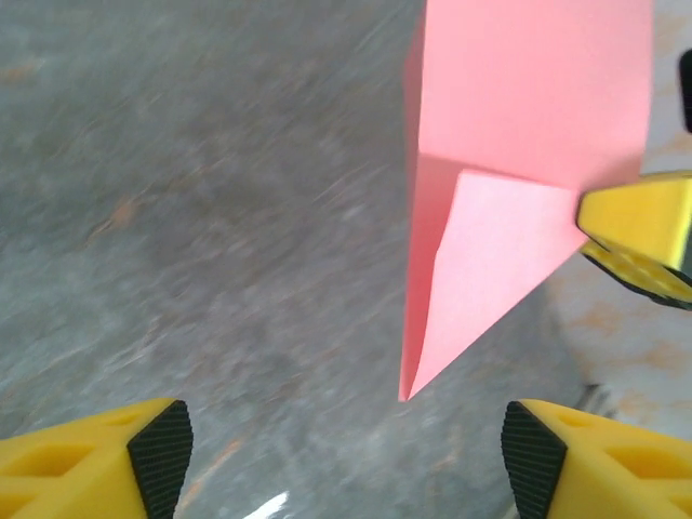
Input: Tell me how far into the scene the surface at 498,171 sits, measured from the camera.
A: 179 millimeters
B: 367 millimeters
Output: A
Input: Which is closer: the surface at 475,356, the surface at 43,95?
A: the surface at 43,95
B: the surface at 475,356
Output: A
Input: Given the surface at 543,254 and the surface at 68,97, return the one closer to the camera.
A: the surface at 68,97
B: the surface at 543,254
Output: B
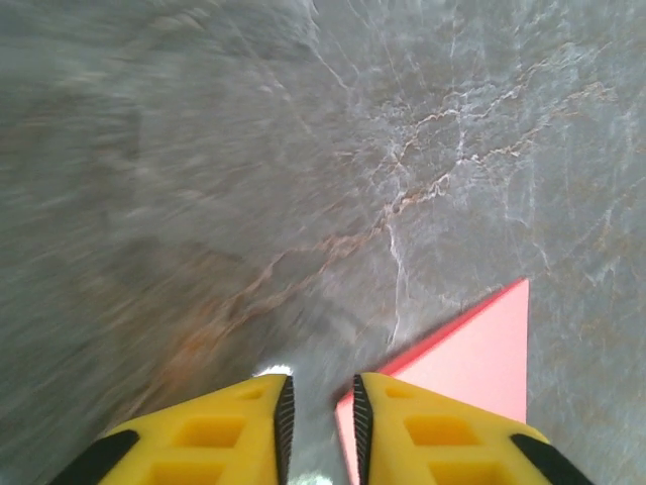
Input: Tell me how far into the scene the surface at 571,43 sits, measured from the camera.
A: 523 millimeters
B: 273 millimeters
C: 75 millimeters
D: 143 millimeters
Output: D
Input: Which is closer: the surface at 585,198, the surface at 534,73?
A: the surface at 585,198
B: the surface at 534,73
Output: B
Input: Given the surface at 589,102 and the surface at 634,331, return the one closer to the camera.
A: the surface at 589,102
B: the surface at 634,331
Output: A
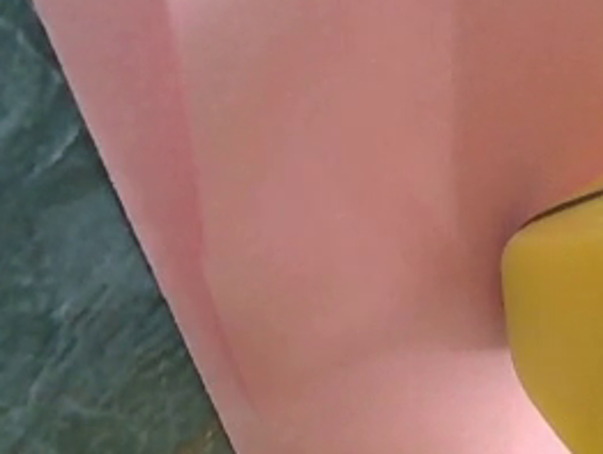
Input: Tell me how far into the scene the surface at 166,8 sits, measured from the camera.
A: 22 millimeters
B: 74 millimeters
C: 40 millimeters
Output: B
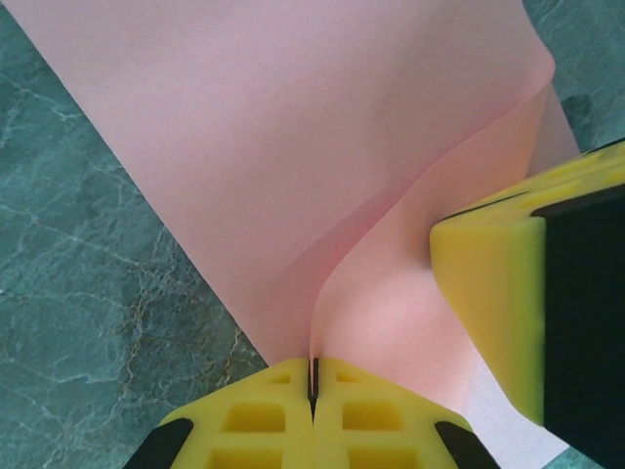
Input: Tell me how far into the scene the surface at 413,108 sits, measured from the camera.
A: 46 millimeters
B: 87 millimeters
Output: B
